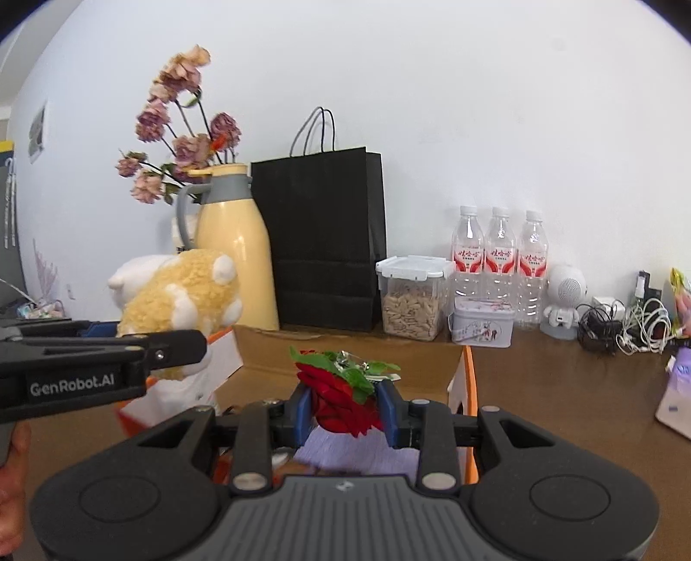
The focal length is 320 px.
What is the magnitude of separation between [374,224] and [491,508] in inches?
20.99

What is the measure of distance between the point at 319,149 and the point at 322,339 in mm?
432

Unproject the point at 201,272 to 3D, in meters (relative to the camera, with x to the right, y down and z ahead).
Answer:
(-0.088, -0.024, 0.181)

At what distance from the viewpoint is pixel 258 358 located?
0.46 meters

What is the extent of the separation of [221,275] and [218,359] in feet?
0.89

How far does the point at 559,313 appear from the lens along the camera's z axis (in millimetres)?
521

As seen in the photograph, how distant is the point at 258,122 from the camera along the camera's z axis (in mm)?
641

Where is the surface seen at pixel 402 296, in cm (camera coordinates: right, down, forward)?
(9.4, -2.5, 53.3)

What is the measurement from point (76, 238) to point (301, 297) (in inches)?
50.80

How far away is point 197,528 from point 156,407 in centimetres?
32.9

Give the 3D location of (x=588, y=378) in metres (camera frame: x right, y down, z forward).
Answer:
(0.369, 0.102, 0.380)

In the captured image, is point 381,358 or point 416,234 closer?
point 381,358

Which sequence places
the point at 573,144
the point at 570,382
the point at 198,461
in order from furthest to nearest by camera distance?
the point at 573,144 → the point at 570,382 → the point at 198,461

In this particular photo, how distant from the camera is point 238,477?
57 millimetres

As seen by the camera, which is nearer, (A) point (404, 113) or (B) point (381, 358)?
(B) point (381, 358)

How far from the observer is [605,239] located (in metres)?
0.48

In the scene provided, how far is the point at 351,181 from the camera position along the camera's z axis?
51.2cm

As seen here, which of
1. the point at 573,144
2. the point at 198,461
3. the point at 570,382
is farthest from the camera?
the point at 573,144

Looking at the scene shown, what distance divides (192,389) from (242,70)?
2.480ft

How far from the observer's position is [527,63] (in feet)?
1.35

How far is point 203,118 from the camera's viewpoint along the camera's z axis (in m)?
0.67

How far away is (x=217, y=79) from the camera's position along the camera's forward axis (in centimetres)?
62.8

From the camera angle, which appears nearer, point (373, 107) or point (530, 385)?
point (530, 385)
